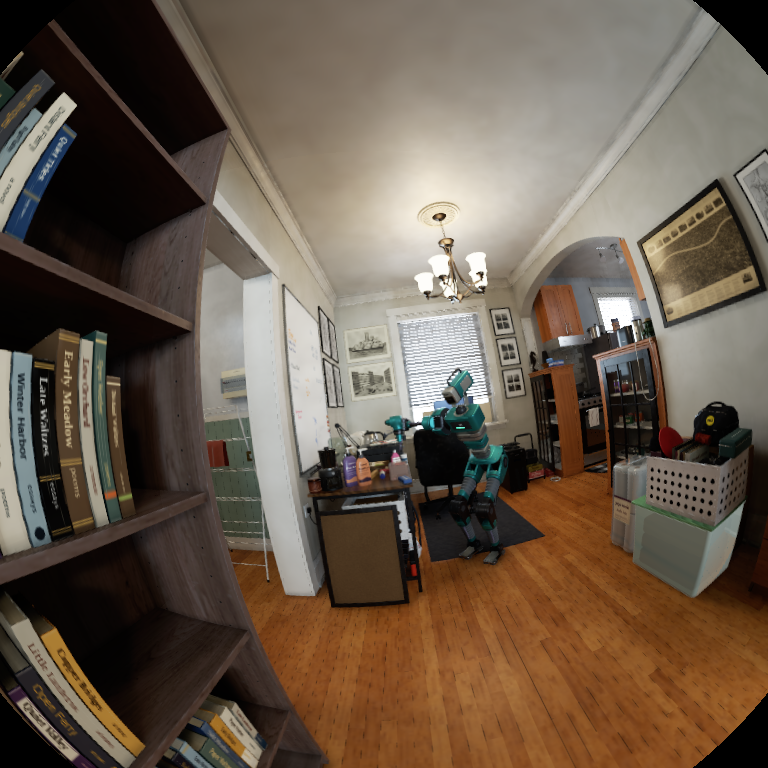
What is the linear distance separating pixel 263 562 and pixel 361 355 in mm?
2751

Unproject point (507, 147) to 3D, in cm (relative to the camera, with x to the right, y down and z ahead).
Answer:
(85.9, -164.5, 147.8)

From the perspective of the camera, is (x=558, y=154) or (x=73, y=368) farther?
(x=558, y=154)

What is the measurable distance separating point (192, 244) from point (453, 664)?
5.459ft

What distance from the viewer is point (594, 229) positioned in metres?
1.867

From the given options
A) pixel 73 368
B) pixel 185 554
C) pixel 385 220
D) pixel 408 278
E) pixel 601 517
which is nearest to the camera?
pixel 73 368

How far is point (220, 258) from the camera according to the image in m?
1.407

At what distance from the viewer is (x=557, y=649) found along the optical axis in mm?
730

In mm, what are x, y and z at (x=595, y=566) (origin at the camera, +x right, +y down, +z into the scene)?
(1256, 1083, 1210)

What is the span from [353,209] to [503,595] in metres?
2.891

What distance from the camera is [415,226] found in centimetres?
249.7

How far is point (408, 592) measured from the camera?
1488 mm

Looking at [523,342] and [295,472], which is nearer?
[295,472]

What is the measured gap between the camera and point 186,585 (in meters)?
0.424

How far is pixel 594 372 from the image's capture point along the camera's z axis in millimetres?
3518

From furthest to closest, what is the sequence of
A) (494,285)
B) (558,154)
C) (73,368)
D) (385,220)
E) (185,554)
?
1. (494,285)
2. (385,220)
3. (558,154)
4. (185,554)
5. (73,368)

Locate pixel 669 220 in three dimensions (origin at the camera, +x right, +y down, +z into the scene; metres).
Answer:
(1.809, -1.036, 1.042)

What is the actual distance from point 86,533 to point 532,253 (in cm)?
395.1

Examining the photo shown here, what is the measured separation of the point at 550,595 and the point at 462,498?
87.0 cm

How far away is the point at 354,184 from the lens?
6.017ft

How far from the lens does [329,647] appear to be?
1019mm

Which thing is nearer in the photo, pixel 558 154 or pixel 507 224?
pixel 558 154

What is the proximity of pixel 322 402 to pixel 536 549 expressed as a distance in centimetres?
216.6
